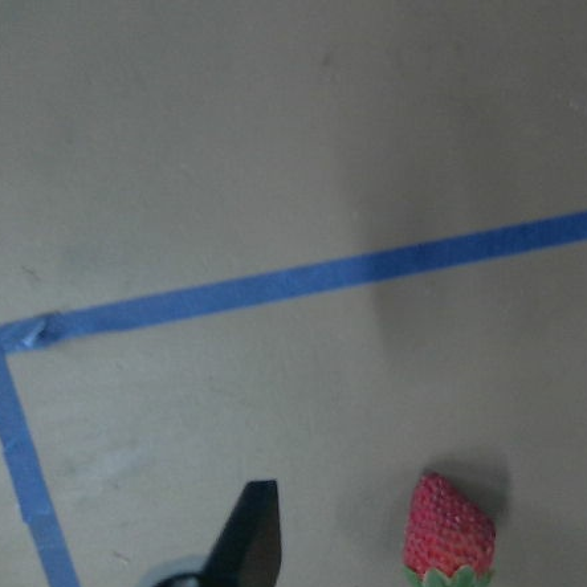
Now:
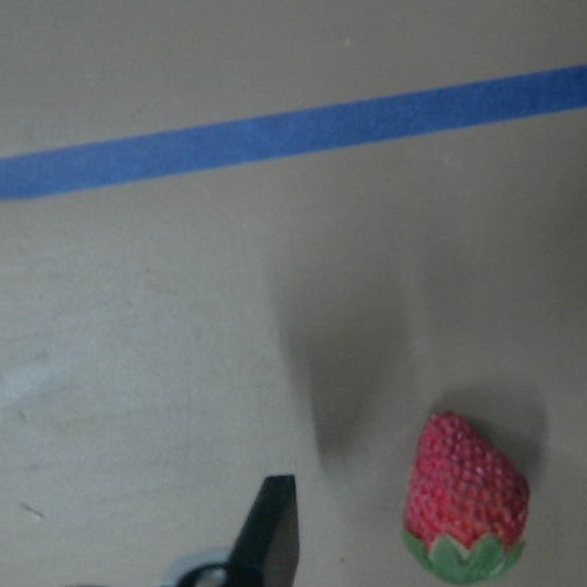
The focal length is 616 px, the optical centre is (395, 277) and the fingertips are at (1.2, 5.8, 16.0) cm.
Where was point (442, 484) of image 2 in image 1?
[430, 530]
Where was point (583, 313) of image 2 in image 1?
[534, 395]
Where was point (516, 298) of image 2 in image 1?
[483, 387]
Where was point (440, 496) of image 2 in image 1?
[429, 539]
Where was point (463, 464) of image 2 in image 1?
[445, 515]
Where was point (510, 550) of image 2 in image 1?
[482, 577]
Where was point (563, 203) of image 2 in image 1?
[514, 319]
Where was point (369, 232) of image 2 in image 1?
[372, 345]
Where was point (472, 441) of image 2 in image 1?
[452, 497]
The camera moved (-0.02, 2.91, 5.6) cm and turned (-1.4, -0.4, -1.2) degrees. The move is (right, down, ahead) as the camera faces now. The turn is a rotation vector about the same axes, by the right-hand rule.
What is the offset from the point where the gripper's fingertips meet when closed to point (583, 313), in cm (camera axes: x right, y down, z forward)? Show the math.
Same point in image 1: (534, 395)
Lens distortion: small
Without the rotation = (534, 395) rotated by (1.4, 0.4, 1.2) degrees = (536, 383)
Shift in y = 383 - 313 = 70 px
Pixels from centre = 383 - 277 = 106 px
Depth = (focal length · move down - pixels from centre · move ahead) / shift = (616 · 2.91 - 106 · 5.6) / 70 = (1792.56 - 593.6) / 70 = 1198.96 / 70 = 17.1 cm
Right of the camera = (x - centre x) · depth / focal length = (583 - 395) · 17.1 / 616 = 5.2 cm
Down from the camera = (y - centre y) · depth / focal length = (313 - 277) · 17.1 / 616 = 1.0 cm
Offset = (right, down, depth) - fingertips = (5.2, 1.0, 17.1) - (1.2, 5.8, 16.0) = (4.0, -4.8, 1.1) cm
If I closed now, would that point be between the fingertips? no
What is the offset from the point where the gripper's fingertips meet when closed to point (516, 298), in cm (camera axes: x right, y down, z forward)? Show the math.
Same point in image 1: (483, 387)
Lens distortion: small
Without the rotation = (483, 387) rotated by (1.4, 0.4, 1.2) degrees = (485, 373)
Shift in y = 373 - 298 = 75 px
Pixels from centre = 373 - 277 = 96 px
Depth = (focal length · move down - pixels from centre · move ahead) / shift = (616 · 2.91 - 96 · 5.6) / 75 = (1792.56 - 537.6) / 75 = 1254.96 / 75 = 16.7 cm
Right of the camera = (x - centre x) · depth / focal length = (516 - 395) · 16.7 / 616 = 3.3 cm
Down from the camera = (y - centre y) · depth / focal length = (298 - 277) · 16.7 / 616 = 0.6 cm
Offset = (right, down, depth) - fingertips = (3.3, 0.6, 16.7) - (1.2, 5.8, 16.0) = (2.1, -5.2, 0.7) cm
If I closed now, would that point be between the fingertips? no
